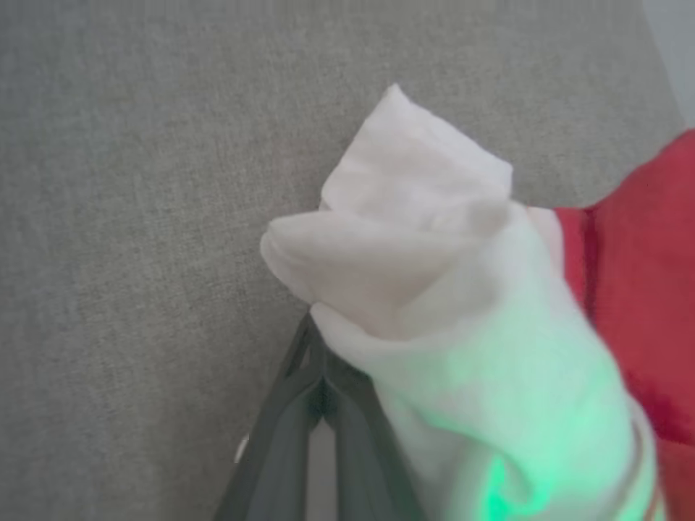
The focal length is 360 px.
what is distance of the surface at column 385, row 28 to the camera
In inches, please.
Approx. 5.5 in.
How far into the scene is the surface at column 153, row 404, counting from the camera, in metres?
Approx. 0.102 m.
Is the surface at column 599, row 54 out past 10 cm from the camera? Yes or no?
Yes.
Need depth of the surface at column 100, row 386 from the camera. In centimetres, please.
Approx. 9.9 cm.
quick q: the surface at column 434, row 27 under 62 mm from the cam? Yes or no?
No.
